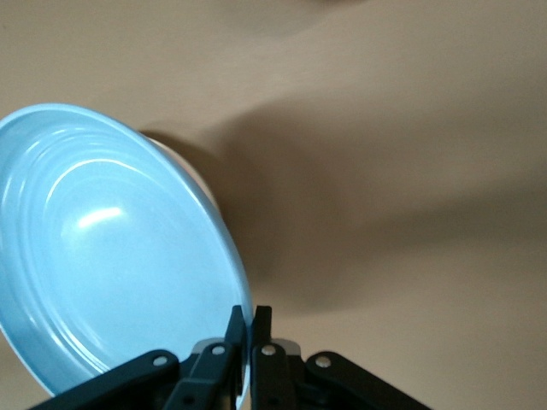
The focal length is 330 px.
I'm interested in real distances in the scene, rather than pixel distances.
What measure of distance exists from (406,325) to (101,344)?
0.26 meters

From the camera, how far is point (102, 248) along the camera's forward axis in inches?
7.06

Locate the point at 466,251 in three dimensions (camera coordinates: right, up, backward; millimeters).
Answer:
(159, -38, -275)

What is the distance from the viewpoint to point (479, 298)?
0.28m

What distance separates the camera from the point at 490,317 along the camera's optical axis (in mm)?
286

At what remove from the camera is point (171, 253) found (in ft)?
0.55

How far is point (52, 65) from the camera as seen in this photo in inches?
13.39

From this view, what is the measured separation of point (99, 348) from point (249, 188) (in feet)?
0.58

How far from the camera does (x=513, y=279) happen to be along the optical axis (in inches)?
10.64

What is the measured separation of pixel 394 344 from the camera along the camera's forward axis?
1.069ft

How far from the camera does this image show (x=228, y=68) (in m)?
0.29

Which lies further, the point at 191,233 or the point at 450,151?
the point at 450,151

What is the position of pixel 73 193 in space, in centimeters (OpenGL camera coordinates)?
(-10.7, 0.7, -17.3)

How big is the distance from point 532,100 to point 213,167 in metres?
0.26

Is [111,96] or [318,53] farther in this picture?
[111,96]

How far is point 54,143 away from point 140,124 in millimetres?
180

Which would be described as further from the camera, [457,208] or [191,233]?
[457,208]

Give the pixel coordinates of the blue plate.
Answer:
[112, 248]
